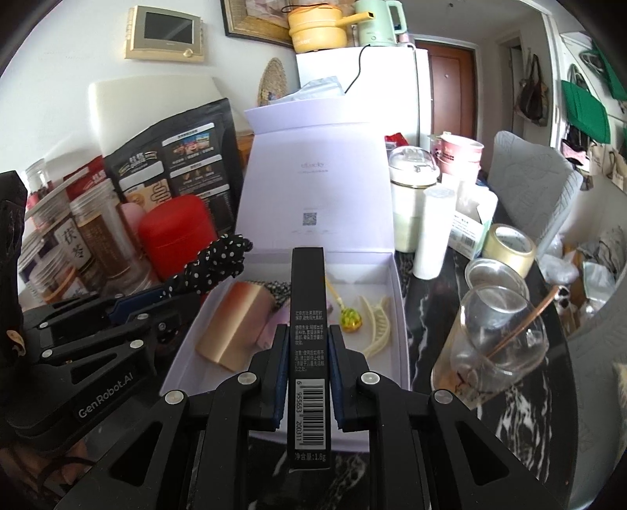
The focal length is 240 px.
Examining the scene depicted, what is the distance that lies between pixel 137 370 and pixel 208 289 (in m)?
0.085

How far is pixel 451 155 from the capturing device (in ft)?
1.095

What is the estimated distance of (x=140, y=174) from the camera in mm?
294

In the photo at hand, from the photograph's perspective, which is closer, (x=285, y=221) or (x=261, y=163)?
(x=285, y=221)

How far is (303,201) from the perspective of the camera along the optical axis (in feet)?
1.072

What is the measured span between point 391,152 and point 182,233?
1.022 ft

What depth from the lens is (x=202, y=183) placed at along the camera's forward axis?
0.329m

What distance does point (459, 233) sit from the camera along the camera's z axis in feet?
1.128

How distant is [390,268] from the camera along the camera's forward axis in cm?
29.5

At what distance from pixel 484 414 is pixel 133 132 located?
669mm

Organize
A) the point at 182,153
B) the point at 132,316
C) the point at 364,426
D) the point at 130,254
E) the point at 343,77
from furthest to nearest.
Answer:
the point at 343,77
the point at 182,153
the point at 130,254
the point at 132,316
the point at 364,426

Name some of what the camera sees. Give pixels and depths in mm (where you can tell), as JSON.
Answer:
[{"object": "green-headed pin", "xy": [350, 320], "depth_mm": 263}, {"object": "white tube", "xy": [431, 231], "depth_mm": 281}, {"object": "lidded jar", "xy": [411, 188], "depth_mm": 301}, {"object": "black marble table", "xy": [529, 416]}, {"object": "barcode", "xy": [310, 414], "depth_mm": 88}, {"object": "straw", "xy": [528, 317]}]

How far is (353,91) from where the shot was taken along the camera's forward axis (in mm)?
704

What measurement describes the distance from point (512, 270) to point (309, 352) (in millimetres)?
309

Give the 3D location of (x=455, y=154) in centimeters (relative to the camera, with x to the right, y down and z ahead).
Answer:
(25.3, -19.6, 32.6)

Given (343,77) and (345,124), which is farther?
(343,77)

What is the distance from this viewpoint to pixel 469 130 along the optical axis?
252.7cm

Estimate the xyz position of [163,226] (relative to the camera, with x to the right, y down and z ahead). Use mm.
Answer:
(-170, -49, 244)
